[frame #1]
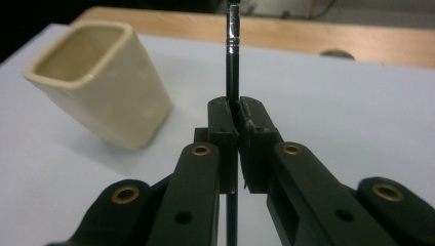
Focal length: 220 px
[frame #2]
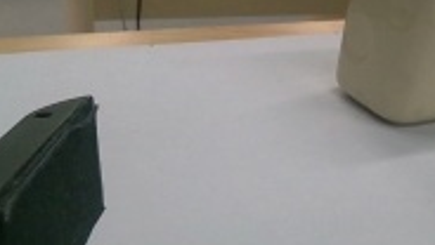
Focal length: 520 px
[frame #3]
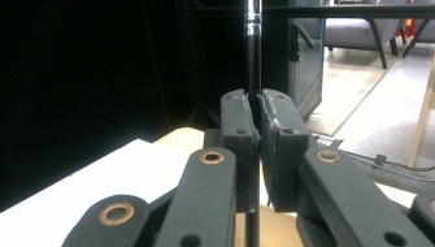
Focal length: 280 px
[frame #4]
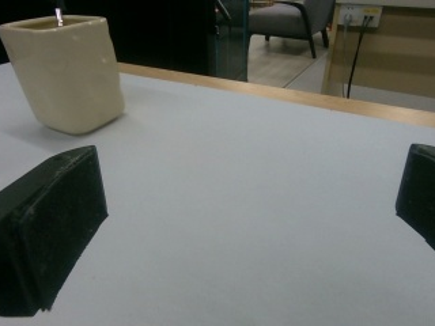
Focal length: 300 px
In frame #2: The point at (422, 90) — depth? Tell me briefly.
33.5cm or so.
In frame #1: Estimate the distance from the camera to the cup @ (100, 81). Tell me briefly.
I'd say 17.2cm.
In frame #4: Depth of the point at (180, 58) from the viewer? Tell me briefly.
Roughly 161.7cm from the viewpoint.
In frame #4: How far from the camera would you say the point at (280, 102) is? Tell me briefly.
Close to 38.6cm.
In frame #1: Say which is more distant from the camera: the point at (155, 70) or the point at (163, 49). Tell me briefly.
The point at (163, 49) is deeper.
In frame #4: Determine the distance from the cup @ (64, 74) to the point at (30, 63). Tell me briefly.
About 3.3cm.
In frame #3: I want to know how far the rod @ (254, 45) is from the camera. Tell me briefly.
Estimated at 10.8cm.
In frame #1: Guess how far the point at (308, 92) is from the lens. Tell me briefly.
Looks like 25.3cm.
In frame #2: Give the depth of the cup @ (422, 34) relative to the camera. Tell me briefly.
Maybe 31.7cm.
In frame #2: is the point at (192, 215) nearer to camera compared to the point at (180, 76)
Yes.
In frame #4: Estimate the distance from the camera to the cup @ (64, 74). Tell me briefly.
28.5cm or so.
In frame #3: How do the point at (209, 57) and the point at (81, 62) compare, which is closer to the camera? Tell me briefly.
That would be the point at (81, 62).
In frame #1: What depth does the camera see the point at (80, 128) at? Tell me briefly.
Close to 28.6cm.
